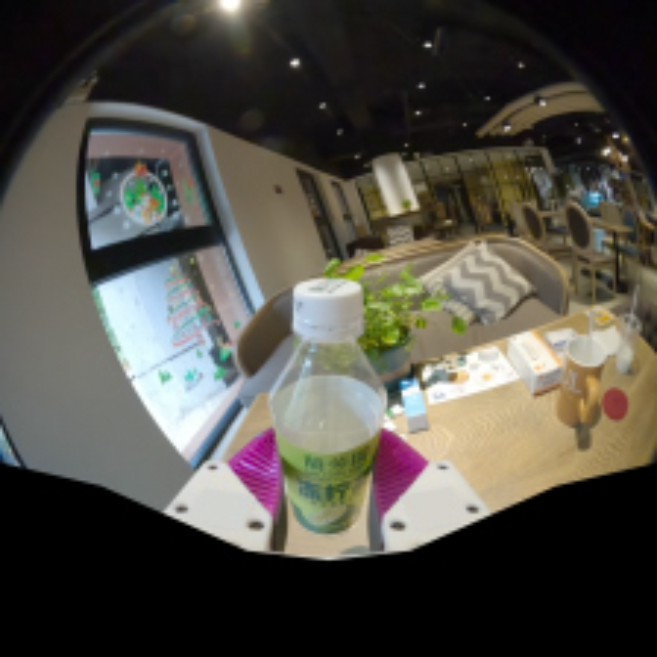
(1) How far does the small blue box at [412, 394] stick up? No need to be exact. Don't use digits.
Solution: five centimetres
